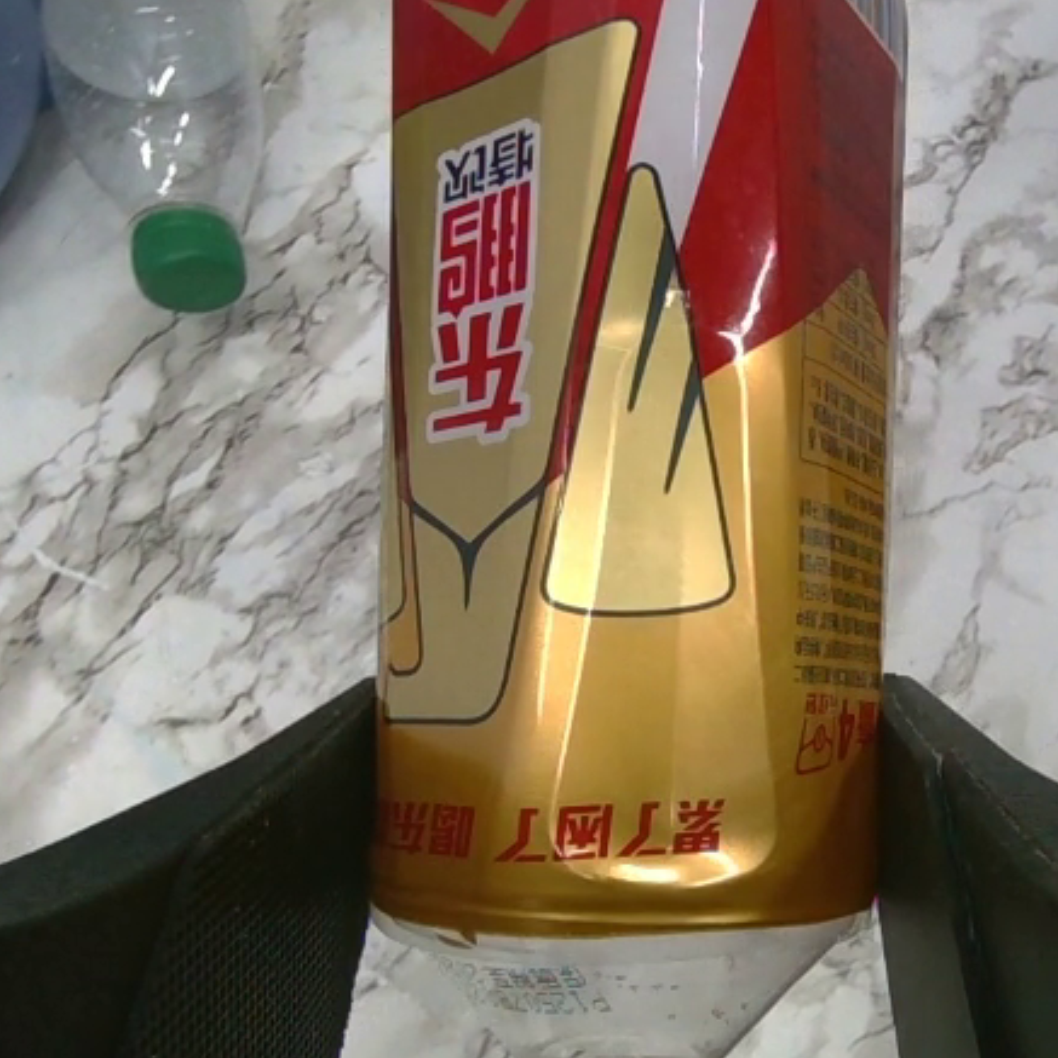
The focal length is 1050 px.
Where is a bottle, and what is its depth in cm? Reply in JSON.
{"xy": [146, 32], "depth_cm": 32.5}
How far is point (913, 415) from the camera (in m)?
0.39
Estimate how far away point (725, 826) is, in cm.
10.9
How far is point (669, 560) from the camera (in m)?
0.11
